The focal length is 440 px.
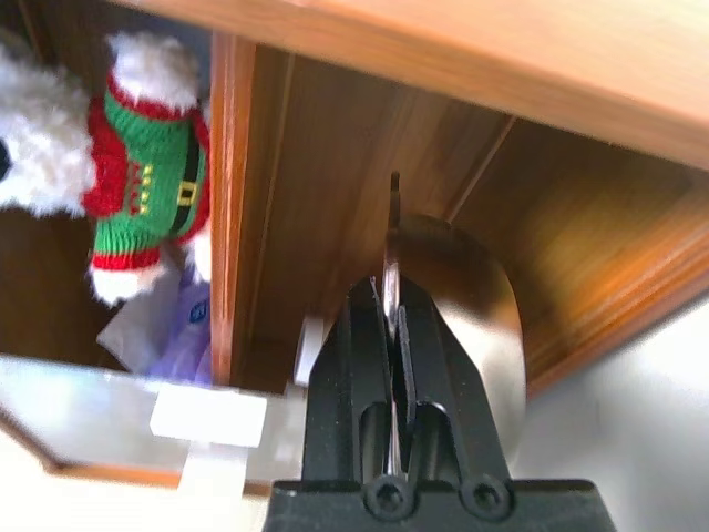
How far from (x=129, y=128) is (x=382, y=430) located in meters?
0.175

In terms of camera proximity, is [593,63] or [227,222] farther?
[227,222]

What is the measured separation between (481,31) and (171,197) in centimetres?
15.8

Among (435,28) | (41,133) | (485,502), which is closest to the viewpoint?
(485,502)

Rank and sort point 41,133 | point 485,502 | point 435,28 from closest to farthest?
point 485,502, point 435,28, point 41,133

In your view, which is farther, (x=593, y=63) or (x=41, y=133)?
(x=41, y=133)

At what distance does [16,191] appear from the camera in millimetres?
177

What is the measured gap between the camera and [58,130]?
17.5cm

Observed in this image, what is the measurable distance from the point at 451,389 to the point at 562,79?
7.7cm

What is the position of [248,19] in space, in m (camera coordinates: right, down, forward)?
(-0.022, -0.055, 0.097)

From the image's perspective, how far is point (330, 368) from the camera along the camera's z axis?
0.259 feet

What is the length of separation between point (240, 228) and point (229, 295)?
0.146 feet

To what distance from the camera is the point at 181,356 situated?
16.10 inches

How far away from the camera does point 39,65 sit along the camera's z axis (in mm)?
192

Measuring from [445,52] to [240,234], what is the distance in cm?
12.1

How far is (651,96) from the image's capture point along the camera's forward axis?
104 millimetres

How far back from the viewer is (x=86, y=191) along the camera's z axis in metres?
0.192

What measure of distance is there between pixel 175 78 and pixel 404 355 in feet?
0.537

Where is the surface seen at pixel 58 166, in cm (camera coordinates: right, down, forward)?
(-12.1, -4.1, 17.9)

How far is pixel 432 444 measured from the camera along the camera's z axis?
0.071 metres

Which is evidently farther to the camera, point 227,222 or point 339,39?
point 227,222

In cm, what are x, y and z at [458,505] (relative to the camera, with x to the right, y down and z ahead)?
(1.5, 3.3, 6.0)

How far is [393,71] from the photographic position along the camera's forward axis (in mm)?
103
